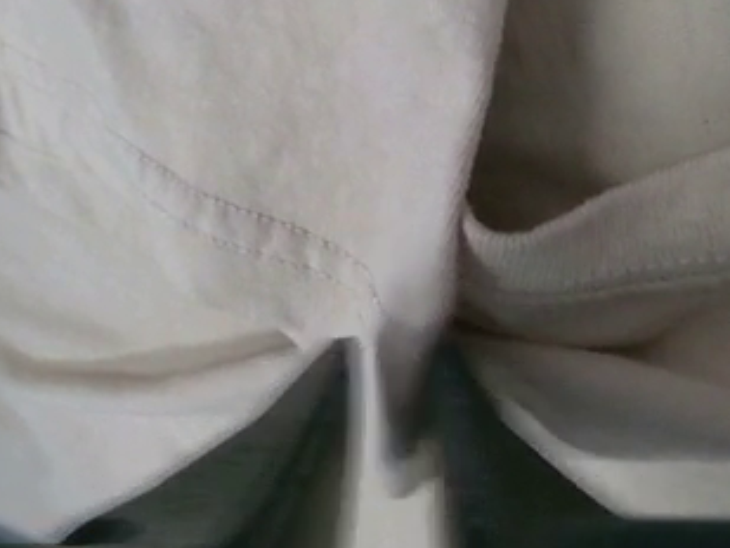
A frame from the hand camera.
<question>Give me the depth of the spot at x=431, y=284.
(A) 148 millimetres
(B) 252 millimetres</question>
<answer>(A) 148 millimetres</answer>
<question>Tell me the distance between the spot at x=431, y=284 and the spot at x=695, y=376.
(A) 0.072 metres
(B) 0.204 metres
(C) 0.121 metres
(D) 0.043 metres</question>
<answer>(D) 0.043 metres</answer>
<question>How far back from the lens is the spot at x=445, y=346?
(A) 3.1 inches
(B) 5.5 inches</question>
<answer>(B) 5.5 inches</answer>
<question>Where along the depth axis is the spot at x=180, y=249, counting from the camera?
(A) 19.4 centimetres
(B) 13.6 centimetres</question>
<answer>(A) 19.4 centimetres</answer>
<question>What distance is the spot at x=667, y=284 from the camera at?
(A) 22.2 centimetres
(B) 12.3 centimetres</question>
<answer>(B) 12.3 centimetres</answer>
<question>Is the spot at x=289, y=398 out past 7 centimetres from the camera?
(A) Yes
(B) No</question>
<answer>(A) Yes</answer>
